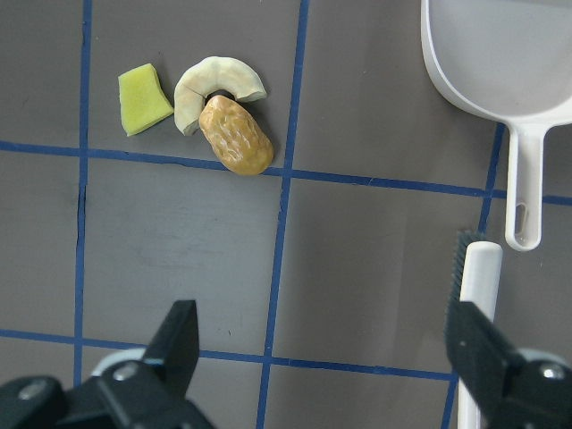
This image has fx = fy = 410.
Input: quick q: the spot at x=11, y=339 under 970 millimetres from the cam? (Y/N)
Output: Y
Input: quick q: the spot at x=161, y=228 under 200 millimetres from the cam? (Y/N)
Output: N
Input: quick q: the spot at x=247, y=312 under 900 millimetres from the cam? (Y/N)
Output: Y
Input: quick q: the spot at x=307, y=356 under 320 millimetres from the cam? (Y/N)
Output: N
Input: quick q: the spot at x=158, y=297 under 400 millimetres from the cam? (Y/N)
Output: N
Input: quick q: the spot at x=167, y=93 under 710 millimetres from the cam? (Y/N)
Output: Y
